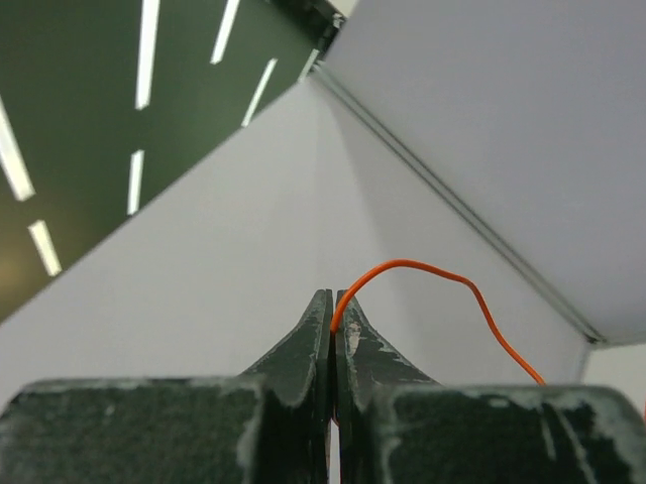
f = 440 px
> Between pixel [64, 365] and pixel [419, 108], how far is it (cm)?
79.7 centimetres
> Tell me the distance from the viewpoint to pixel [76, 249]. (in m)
2.981 metres
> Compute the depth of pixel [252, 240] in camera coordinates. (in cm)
81.4 centimetres
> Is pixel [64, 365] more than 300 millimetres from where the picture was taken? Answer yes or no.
yes
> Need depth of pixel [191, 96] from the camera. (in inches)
113.4 inches
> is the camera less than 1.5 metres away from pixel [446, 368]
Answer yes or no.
yes
